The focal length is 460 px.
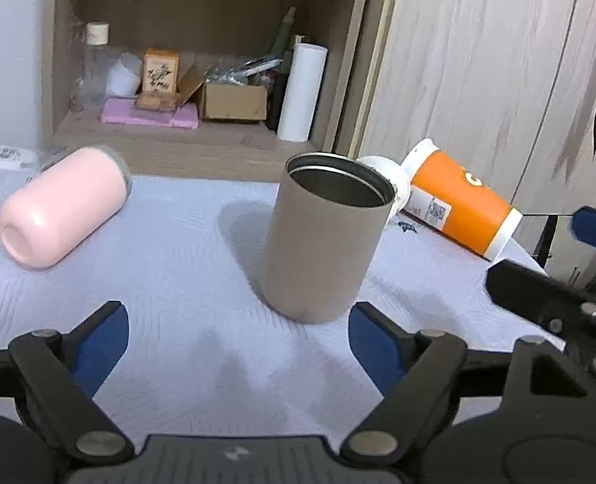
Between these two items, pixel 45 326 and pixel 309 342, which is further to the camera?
pixel 309 342

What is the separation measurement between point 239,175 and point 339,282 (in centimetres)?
48.2

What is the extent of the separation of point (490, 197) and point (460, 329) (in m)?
0.159

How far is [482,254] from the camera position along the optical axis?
1.514ft

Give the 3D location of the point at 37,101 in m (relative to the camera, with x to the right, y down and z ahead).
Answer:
(-0.607, -0.327, 0.933)

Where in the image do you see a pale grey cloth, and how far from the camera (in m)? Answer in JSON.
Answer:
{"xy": [166, 265], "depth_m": 0.347}

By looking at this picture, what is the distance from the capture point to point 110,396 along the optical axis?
0.239 metres

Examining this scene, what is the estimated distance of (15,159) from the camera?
0.813 m

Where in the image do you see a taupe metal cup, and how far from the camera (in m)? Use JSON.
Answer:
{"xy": [325, 241], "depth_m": 0.290}

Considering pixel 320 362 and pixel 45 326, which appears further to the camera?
pixel 320 362

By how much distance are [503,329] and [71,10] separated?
78.1 centimetres

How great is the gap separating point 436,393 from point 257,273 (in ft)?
0.965

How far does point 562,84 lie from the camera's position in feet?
2.506

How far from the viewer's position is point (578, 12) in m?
0.680

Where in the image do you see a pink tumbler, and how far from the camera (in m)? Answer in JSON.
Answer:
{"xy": [64, 206], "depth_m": 0.302}

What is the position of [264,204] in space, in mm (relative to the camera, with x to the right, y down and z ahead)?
(-33, -37, 457)

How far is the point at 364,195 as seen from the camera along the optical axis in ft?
1.065

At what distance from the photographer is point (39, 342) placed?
87 mm

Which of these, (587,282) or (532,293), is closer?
(532,293)

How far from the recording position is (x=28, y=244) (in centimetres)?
28.3

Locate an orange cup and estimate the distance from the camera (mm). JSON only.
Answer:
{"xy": [461, 206], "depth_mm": 455}
